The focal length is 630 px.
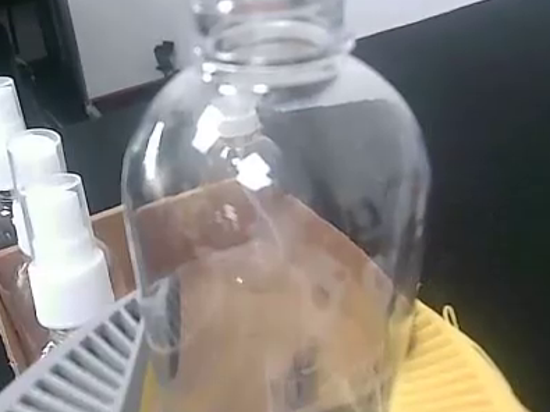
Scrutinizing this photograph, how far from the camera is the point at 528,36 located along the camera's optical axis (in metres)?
0.637

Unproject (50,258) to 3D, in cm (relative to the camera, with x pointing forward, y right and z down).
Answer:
(19.1, -6.8, 1.6)

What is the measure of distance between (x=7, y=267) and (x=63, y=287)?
0.113 m

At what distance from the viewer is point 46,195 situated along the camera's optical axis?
18.8 cm

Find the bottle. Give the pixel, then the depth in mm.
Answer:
(279, 228), 87 mm

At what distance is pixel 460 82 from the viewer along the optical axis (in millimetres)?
566

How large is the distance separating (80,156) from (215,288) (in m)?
0.432

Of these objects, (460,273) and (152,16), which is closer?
(460,273)

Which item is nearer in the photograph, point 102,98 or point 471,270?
point 471,270

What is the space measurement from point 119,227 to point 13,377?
0.096 m

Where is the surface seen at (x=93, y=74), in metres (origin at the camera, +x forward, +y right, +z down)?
(1.675, -0.488, -0.355)

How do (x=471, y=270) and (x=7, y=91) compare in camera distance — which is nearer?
(x=7, y=91)

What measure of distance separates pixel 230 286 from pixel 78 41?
167.5 centimetres

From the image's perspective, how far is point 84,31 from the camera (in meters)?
1.609

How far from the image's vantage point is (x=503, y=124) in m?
0.507

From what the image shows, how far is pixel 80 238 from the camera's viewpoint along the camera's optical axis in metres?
0.193

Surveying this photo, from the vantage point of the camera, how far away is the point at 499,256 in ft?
1.265

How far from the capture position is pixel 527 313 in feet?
1.145
